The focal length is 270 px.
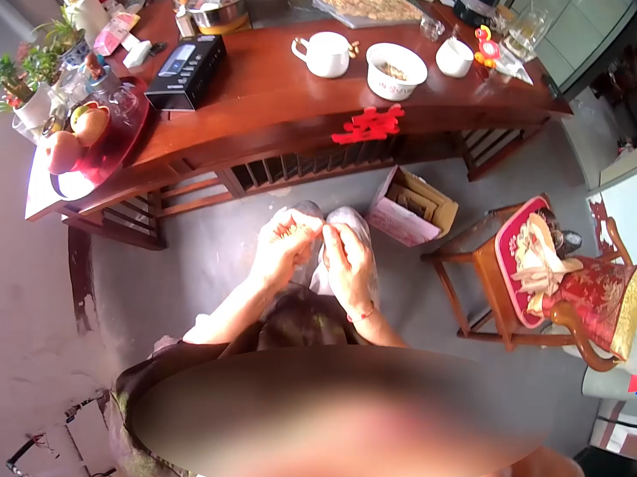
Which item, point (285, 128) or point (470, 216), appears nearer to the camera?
point (285, 128)

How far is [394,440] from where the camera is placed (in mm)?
238

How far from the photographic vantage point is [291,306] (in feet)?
1.359

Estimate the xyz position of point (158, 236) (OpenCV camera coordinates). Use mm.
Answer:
(-746, -7, 1075)

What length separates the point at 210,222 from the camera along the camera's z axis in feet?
3.650

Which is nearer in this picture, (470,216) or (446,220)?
(446,220)

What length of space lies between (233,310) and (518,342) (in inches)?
34.98

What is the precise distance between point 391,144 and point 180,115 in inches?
33.49

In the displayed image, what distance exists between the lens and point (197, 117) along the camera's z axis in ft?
1.391

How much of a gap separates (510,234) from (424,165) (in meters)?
0.651

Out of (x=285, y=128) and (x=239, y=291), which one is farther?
(x=285, y=128)

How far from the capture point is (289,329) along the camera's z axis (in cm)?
37.3

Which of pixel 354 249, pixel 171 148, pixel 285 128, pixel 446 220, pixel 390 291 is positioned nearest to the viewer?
pixel 354 249

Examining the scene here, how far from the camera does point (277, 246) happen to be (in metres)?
0.355

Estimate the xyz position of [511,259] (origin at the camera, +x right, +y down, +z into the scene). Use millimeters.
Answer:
(641, 72, 705)

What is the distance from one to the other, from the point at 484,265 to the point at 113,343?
1572 millimetres

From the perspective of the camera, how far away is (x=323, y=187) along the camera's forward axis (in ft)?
3.796

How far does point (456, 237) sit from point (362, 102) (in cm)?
91.2

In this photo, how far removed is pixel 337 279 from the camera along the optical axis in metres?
0.356

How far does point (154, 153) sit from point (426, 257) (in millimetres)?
1076

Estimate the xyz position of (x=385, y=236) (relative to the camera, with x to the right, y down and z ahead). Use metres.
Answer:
(0.317, -0.010, 1.229)

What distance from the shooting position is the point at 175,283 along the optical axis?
1041 mm

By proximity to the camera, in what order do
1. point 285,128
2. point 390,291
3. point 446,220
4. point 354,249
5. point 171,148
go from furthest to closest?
point 390,291
point 446,220
point 285,128
point 171,148
point 354,249
